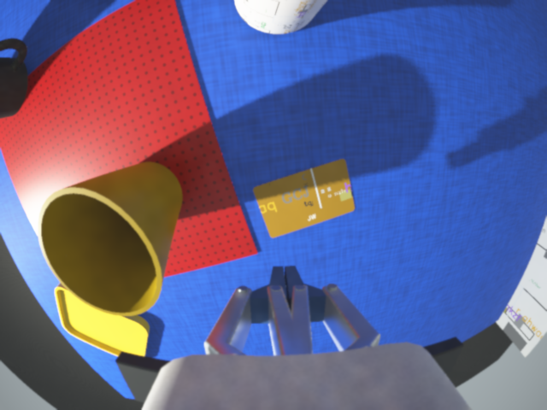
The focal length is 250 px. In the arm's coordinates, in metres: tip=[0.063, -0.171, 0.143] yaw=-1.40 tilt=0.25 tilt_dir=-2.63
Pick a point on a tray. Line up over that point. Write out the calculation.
Tray: pixel (102, 325)
Spot straight below the gripper: (270, 213)
Error right in the image ≈ -0.244 m
Error up in the image ≈ -0.167 m
Image right, in the arm's axes = (cos(yaw), sin(yaw)) = (cos(-1.40), sin(-1.40)) = (0.170, -0.985)
Image up, in the arm's axes = (-sin(yaw), cos(yaw)) = (0.985, 0.170)
Move = error right · image right + error up · image up = -0.244 · (0.170, -0.985) + (-0.167) · (0.985, 0.170) = (-0.206, 0.212) m
Goal = tip + move = (0.063, -0.171) + (-0.206, 0.212) = (-0.143, 0.041) m
Length of the move = √((-0.206)² + 0.212²) = 0.296 m
Lined up before the move (within 0.02 m)? 0.296 ≥ 0.02, so no
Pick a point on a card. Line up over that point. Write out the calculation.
Card: pixel (305, 198)
Spot straight below the gripper: (270, 213)
Error right in the image ≈ 0.032 m
Error up in the image ≈ 0.014 m
Image right, in the arm's axes = (cos(yaw), sin(yaw)) = (cos(-1.40), sin(-1.40)) = (0.170, -0.985)
Image up, in the arm's axes = (-sin(yaw), cos(yaw)) = (0.985, 0.170)
Move = error right · image right + error up · image up = 0.032 · (0.170, -0.985) + 0.014 · (0.985, 0.170) = (0.019, -0.029) m
Goal = tip + move = (0.063, -0.171) + (0.019, -0.029) = (0.082, -0.200) m
Length of the move = √(0.019² + (-0.029)²) = 0.035 m
Lined up before the move (within 0.02 m)? 0.035 ≥ 0.02, so no
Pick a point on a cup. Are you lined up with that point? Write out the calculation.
Cup: pixel (108, 241)
Spot straight below the gripper: (270, 213)
Error right in the image ≈ -0.133 m
Error up in the image ≈ 0.005 m (measured parallel to the ground, though from here the point appears below the landing spot)
Image right, in the arm's axes = (cos(yaw), sin(yaw)) = (cos(-1.40), sin(-1.40)) = (0.170, -0.985)
Image up, in the arm's axes = (-sin(yaw), cos(yaw)) = (0.985, 0.170)
Move = error right · image right + error up · image up = -0.133 · (0.170, -0.985) + 0.005 · (0.985, 0.170) = (-0.018, 0.132) m
Goal = tip + move = (0.063, -0.171) + (-0.018, 0.132) = (0.045, -0.039) m
Length of the move = √((-0.018)² + 0.132²) = 0.133 m
Lined up (within 0.02 m)? 0.133 ≥ 0.02, so no
